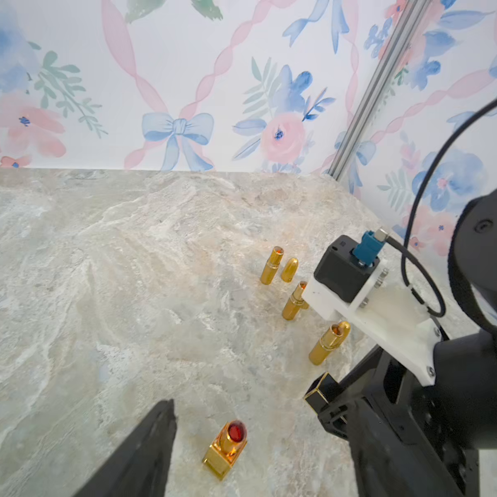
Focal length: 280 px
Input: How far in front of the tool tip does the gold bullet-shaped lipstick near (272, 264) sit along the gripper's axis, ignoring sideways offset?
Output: about 29.4 centimeters
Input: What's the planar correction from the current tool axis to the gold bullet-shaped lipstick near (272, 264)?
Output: right: 1.4 centimeters, down: 11.2 centimeters
